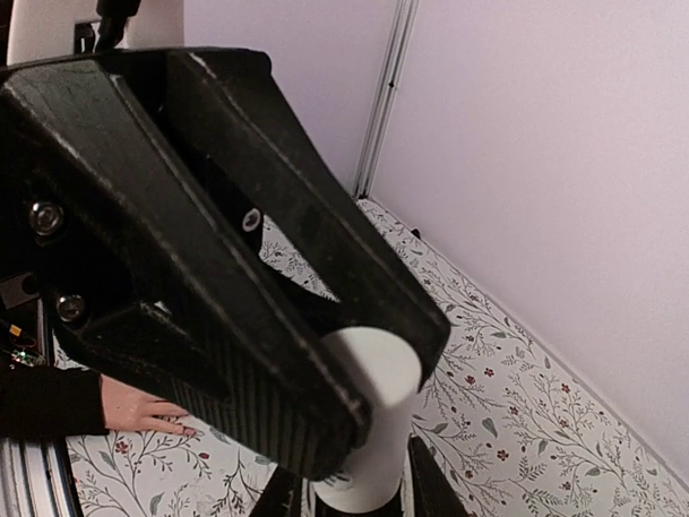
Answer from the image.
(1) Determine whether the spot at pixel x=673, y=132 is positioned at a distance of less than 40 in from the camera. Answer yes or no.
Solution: yes
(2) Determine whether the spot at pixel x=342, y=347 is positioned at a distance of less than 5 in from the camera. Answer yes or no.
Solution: yes
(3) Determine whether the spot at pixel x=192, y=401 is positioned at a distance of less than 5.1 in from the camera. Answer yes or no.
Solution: yes
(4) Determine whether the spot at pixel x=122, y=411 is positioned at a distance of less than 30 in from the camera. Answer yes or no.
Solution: yes
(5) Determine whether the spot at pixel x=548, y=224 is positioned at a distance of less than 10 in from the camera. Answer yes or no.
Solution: no
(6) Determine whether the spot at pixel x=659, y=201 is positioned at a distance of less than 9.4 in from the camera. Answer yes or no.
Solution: no
